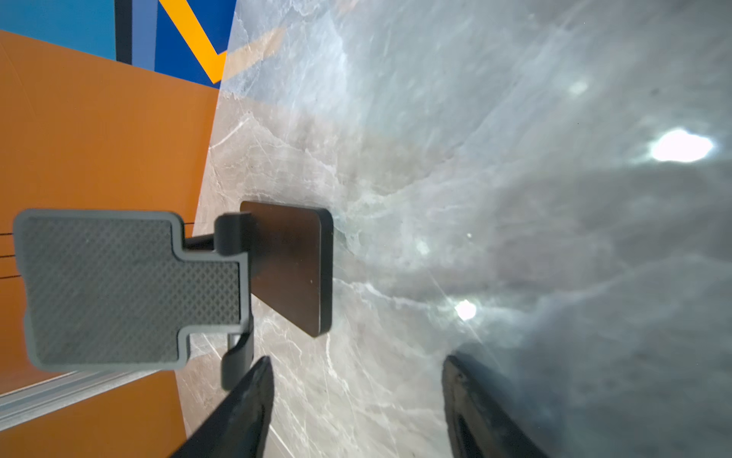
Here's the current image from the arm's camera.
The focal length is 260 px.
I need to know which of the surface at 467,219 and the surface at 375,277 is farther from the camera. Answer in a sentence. Given the surface at 467,219 and the surface at 375,277, the farther one from the lens is the surface at 375,277.
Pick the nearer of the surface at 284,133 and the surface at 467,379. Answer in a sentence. Of the surface at 284,133 and the surface at 467,379, the shallower in depth is the surface at 467,379.
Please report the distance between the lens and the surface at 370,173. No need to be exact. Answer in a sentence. The distance from the camera to the surface at 370,173 is 124 millimetres.
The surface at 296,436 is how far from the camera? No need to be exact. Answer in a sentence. The distance between the lens and the surface at 296,436 is 190 millimetres.
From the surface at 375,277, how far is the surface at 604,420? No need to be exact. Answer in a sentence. The surface at 375,277 and the surface at 604,420 are 85 millimetres apart.
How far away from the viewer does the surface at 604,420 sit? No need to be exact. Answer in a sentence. In camera coordinates, the surface at 604,420 has a depth of 68 millimetres.
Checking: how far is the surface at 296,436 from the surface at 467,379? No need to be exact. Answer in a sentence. The real-world distance between the surface at 296,436 and the surface at 467,379 is approximately 170 millimetres.
